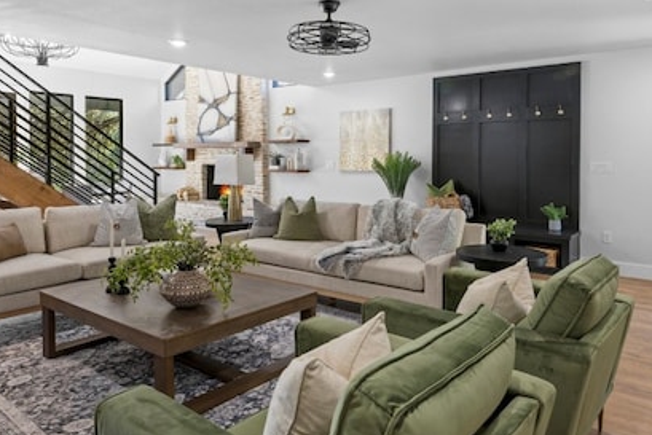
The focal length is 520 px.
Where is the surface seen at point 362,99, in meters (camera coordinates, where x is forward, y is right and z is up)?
(7.48, 0.54, 1.73)

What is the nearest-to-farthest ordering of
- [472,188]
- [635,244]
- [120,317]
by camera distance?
[120,317] < [635,244] < [472,188]

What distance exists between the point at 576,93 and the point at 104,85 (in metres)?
8.06

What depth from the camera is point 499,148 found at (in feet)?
20.2

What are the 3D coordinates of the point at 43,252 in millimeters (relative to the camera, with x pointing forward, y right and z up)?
(4450, -2352, -280)

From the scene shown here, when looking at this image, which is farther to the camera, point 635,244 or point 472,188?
point 472,188

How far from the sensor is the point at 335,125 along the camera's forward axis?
780 centimetres

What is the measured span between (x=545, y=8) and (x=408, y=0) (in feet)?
3.58

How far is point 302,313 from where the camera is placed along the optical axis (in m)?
3.38

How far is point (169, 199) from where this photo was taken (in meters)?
5.18

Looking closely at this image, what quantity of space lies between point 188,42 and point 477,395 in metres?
4.77

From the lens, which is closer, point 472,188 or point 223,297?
point 223,297

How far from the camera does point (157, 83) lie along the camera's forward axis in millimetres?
10428

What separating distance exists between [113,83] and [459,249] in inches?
321

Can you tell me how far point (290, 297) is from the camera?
3.16 metres

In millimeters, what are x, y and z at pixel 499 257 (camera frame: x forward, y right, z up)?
(3621, 1202, -267)

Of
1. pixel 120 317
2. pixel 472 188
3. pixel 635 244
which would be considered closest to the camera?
pixel 120 317

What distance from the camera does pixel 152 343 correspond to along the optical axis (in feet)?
8.29

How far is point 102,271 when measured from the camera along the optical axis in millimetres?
4214

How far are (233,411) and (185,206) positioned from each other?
298 inches

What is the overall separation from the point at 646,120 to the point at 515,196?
61.7 inches

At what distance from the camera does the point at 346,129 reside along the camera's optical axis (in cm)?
763
